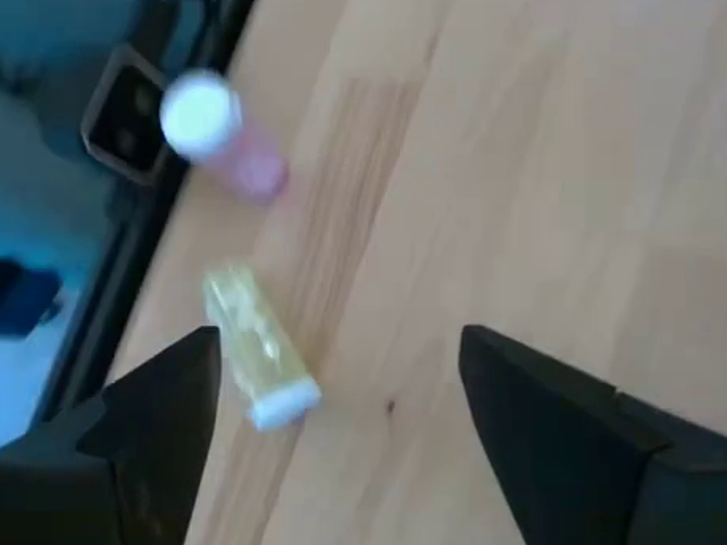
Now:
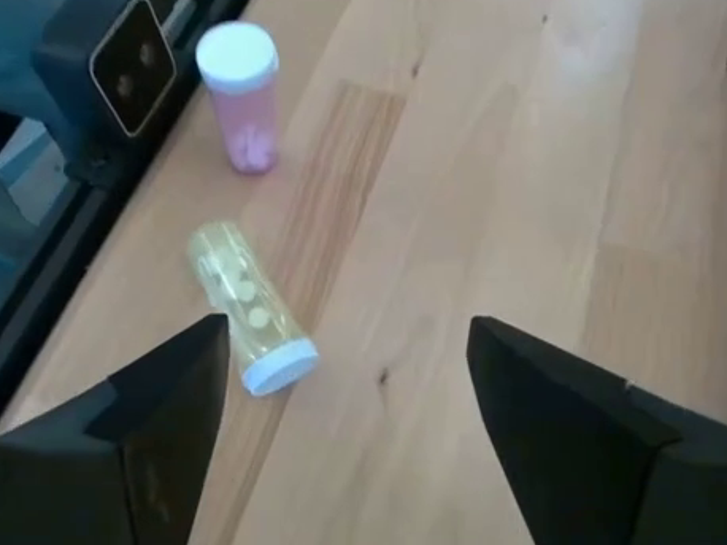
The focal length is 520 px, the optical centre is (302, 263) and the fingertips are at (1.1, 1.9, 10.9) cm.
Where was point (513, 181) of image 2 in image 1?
[543, 172]
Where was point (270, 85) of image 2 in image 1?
[240, 134]
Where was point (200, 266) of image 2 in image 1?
[217, 303]
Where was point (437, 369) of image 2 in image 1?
[447, 394]
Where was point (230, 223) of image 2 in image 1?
[238, 261]
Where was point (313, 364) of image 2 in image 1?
[317, 400]
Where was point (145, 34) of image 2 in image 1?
[136, 84]
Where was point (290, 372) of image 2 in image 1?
[295, 408]
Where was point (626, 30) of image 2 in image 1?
out of view
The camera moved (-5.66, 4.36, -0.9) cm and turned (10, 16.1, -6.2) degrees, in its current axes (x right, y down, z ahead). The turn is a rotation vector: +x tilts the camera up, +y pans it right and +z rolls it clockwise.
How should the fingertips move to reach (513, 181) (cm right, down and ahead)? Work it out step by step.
Same point in image 1: (543, 172)
Lens distortion: small
With the camera's turn undone = (543, 172) rotated by (-10, -16.1, 6.2) degrees = (383, 284)
Disparity in x = 383 - 513 = -130 px
Pixels from centre = 383 - 302 = 81 px
Depth = (focal length × move right - pixels from centre × move ahead) / disparity = (520 × (-5.66) - 81 × (-0.9)) / (-130) = (-2943.2 - (-72.9)) / (-130) = -2870.3 / (-130) = 22.1 cm
Right of the camera = (x - centre x) × depth / focal length = (513 - 302) × 22.1 / 520 = 9.0 cm
Down from the camera = (y - centre y) × depth / focal length = (181 - 263) × 22.1 / 520 = -3.5 cm
Offset = (right, down, depth) - fingertips = (9.0, -3.5, 22.1) - (1.1, 1.9, 10.9) = (7.9, -5.4, 11.2) cm
Between the fingers? no
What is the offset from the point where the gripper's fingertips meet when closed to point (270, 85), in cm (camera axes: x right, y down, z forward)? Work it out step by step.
Same point in image 1: (240, 134)
Lens distortion: small
With the camera's turn undone = (240, 134) rotated by (-10, -16.1, 6.2) degrees = (97, 208)
Disparity in x = 97 - 270 = -173 px
Pixels from centre = 97 - 302 = -205 px
Depth = (focal length × move right - pixels from centre × move ahead) / disparity = (520 × (-5.66) - (-205) × (-0.9)) / (-173) = (-2943.2 - 184.5) / (-173) = -3127.7 / (-173) = 18.1 cm
Right of the camera = (x - centre x) × depth / focal length = (270 - 302) × 18.1 / 520 = -1.1 cm
Down from the camera = (y - centre y) × depth / focal length = (85 - 263) × 18.1 / 520 = -6.2 cm
Offset = (right, down, depth) - fingertips = (-1.1, -6.2, 18.1) - (1.1, 1.9, 10.9) = (-2.2, -8.1, 7.2) cm
Between the fingers? no
